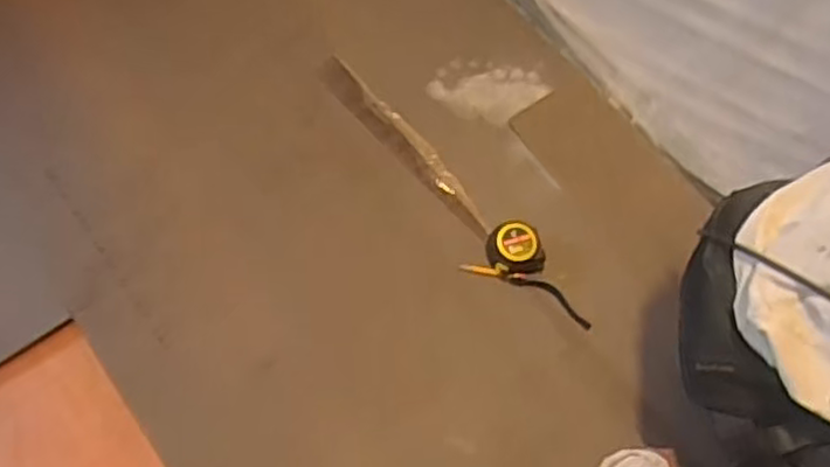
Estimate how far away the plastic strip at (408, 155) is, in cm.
108.1
